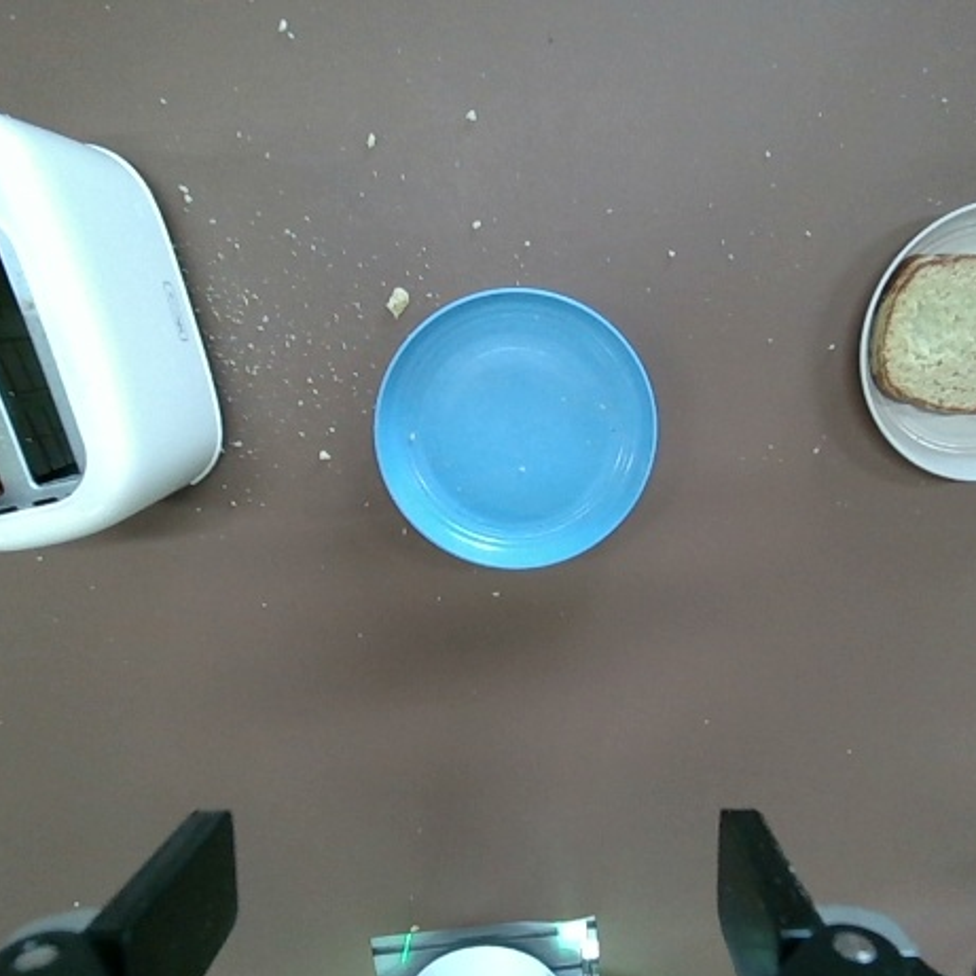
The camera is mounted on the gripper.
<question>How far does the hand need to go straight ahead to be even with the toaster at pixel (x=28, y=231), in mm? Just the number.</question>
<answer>247</answer>
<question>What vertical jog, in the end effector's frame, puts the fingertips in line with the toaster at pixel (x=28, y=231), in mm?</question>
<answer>up 180</answer>
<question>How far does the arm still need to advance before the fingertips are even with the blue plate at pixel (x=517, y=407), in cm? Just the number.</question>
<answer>43.3</answer>
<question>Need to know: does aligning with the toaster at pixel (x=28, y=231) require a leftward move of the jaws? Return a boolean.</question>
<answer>True</answer>
